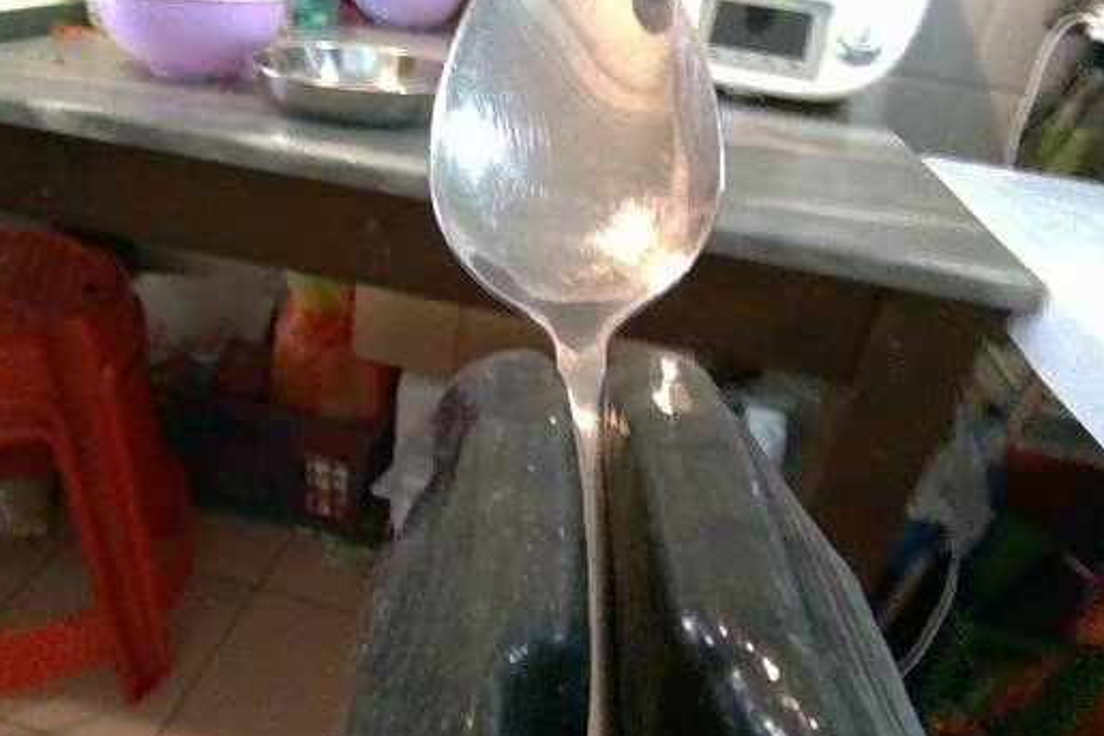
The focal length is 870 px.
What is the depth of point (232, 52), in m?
0.619
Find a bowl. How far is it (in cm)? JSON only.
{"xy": [172, 37], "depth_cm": 59.9}
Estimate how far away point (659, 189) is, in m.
0.113
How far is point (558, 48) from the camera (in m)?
0.118
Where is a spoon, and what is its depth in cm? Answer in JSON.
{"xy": [575, 134], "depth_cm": 11.6}
